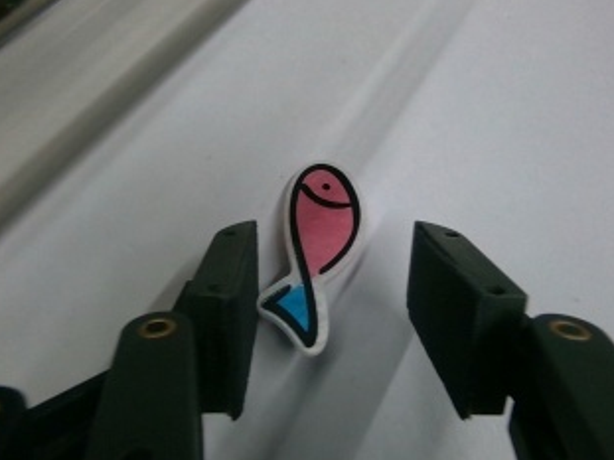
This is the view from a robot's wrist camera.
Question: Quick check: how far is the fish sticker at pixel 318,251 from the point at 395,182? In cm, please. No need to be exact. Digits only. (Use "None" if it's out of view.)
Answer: 4

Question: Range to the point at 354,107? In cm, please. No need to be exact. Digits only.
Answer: 14

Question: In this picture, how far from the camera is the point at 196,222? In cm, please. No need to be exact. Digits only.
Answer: 12

